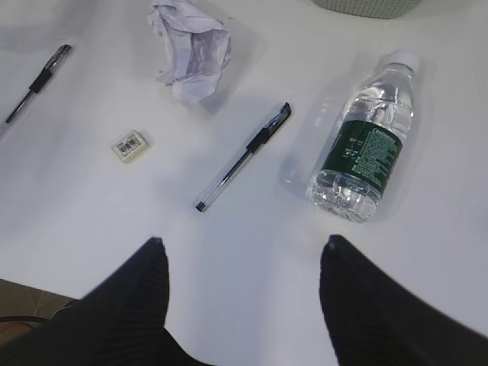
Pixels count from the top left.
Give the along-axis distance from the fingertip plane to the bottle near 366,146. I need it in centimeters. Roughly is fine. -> 21 centimeters
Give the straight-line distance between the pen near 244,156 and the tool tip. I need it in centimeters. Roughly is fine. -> 28 centimeters
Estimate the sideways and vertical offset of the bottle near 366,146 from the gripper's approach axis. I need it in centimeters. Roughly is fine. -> right: 11 centimeters, down: 5 centimeters
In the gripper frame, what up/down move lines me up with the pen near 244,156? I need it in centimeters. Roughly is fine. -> down: 8 centimeters
